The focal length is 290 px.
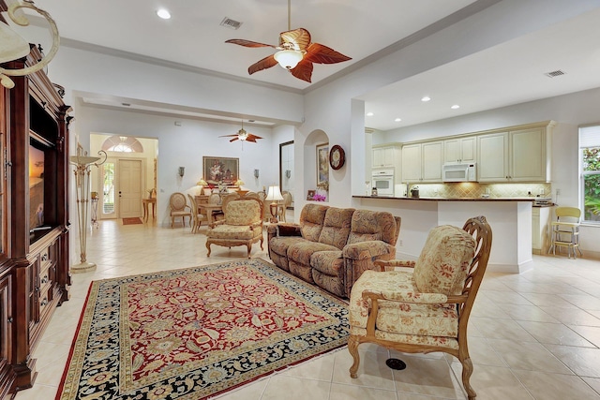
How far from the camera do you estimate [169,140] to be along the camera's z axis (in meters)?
8.78

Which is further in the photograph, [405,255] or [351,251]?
[405,255]

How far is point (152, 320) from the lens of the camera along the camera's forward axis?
2629 mm

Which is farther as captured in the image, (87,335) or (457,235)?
(87,335)

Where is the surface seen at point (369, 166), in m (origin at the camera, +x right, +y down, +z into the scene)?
(1.62, -0.78, 6.79)

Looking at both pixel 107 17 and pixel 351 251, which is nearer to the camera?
pixel 351 251

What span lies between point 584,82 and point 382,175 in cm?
448

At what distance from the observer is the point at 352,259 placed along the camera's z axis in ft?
9.70

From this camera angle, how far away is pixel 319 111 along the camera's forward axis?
20.3 feet

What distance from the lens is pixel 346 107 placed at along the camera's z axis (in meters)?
5.48

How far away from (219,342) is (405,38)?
4.51 m

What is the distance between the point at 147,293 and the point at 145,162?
9.39 meters

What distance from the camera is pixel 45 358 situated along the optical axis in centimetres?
207

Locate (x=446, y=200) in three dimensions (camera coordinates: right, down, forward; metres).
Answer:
(2.11, 0.01, 4.22)

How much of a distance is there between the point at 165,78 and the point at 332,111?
10.1 ft

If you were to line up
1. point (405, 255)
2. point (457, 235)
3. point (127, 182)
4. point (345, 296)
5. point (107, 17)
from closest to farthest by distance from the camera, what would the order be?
point (457, 235) → point (345, 296) → point (107, 17) → point (405, 255) → point (127, 182)

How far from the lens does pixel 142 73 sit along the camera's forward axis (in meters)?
4.89

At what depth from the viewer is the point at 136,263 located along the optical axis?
4.58 meters

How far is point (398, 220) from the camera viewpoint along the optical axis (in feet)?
11.0

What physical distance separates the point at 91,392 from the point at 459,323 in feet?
7.27

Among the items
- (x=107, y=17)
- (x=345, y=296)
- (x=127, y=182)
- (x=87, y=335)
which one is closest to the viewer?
(x=87, y=335)

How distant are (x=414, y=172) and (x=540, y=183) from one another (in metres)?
2.70

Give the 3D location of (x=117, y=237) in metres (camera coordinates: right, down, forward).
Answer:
(-4.27, 0.88, 6.88)
